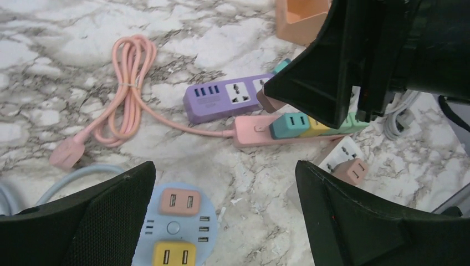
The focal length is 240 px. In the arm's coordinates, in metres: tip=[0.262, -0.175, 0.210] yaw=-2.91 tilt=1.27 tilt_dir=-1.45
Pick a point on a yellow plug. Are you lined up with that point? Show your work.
Yellow plug: at (173, 252)
Spot straight below the gripper: (189, 193)
Offset right in the image ≈ -0.012 m
Offset up in the image ≈ -0.058 m
Image right, in the arm's axes = (cos(yaw), sin(yaw)) = (cos(-2.91), sin(-2.91)) = (-0.973, -0.230)
Image up, in the arm's axes = (-sin(yaw), cos(yaw)) = (0.230, -0.973)
Move = offset right × image right + offset up × image up = -0.012 × (-0.973, -0.230) + (-0.058) × (0.230, -0.973) = (-0.002, 0.059) m
Goal = tip + move = (0.262, -0.175) + (-0.002, 0.059) = (0.260, -0.116) m
Length of the move = √((-0.002)² + 0.059²) = 0.059 m
Lined up (within 0.02 m)? 0.059 ≥ 0.02, so no
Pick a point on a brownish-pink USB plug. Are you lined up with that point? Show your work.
Brownish-pink USB plug: at (351, 170)
Spot straight below the gripper: (189, 193)
Offset right in the image ≈ 0.230 m
Offset up in the image ≈ 0.042 m
Image right, in the arm's axes = (cos(yaw), sin(yaw)) = (cos(-2.91), sin(-2.91)) = (-0.973, -0.230)
Image up, in the arm's axes = (-sin(yaw), cos(yaw)) = (0.230, -0.973)
Move = offset right × image right + offset up × image up = 0.230 × (-0.973, -0.230) + 0.042 × (0.230, -0.973) = (-0.214, -0.094) m
Goal = tip + move = (0.262, -0.175) + (-0.214, -0.094) = (0.048, -0.269) m
Length of the move = √((-0.214)² + (-0.094)²) = 0.234 m
Lined up (within 0.02 m)? 0.234 ≥ 0.02, so no
